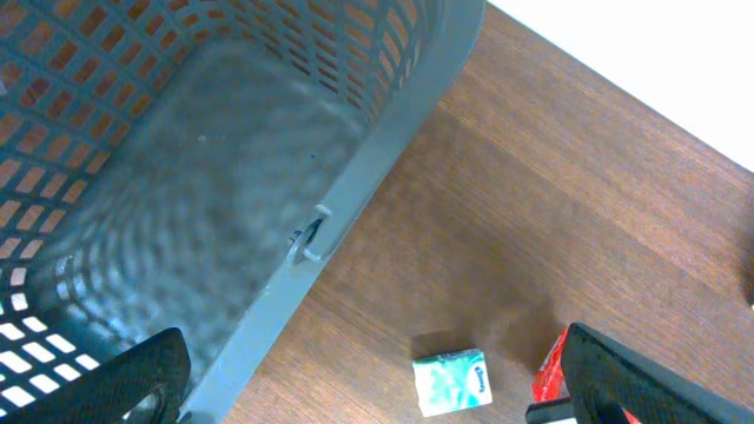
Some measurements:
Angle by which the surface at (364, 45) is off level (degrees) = 84 deg
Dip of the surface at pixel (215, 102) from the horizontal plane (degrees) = 2 deg
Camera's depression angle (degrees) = 84 deg
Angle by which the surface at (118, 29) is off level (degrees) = 87 deg
